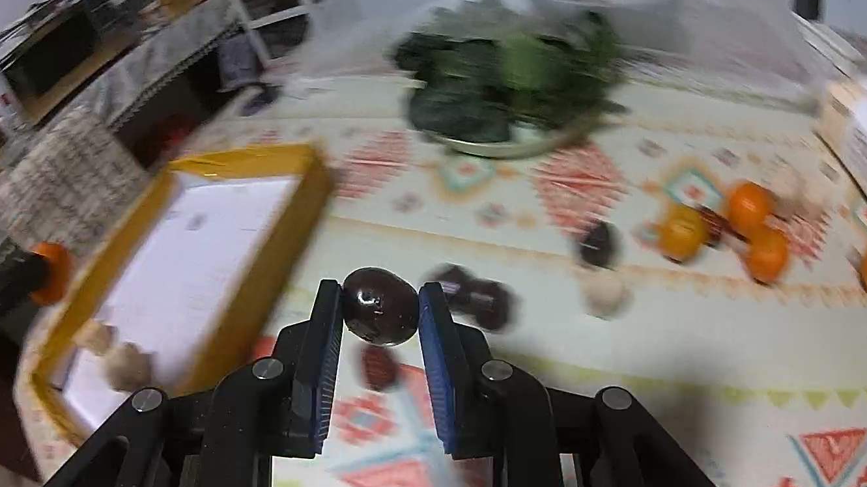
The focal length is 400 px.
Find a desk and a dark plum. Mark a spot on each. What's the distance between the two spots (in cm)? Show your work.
Desk: pixel (674, 390), depth ≈ 14.3 cm
Dark plum: pixel (380, 315), depth ≈ 11.8 cm
Offset in the image plane ≈ 16.6 cm
Depth offset = 14.3 - 11.8 = 2.5 cm
Total distance = sqrt(offset in the image plane^2 + depth offset^2) = sqrt(16.6^2 + 2.5^2) = 16.8 cm
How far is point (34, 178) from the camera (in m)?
0.746
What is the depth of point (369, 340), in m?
0.122
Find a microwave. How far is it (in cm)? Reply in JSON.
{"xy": [46, 59], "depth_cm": 96.0}
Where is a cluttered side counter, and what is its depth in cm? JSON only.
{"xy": [120, 45], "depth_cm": 120.2}
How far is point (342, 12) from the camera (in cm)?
51.5
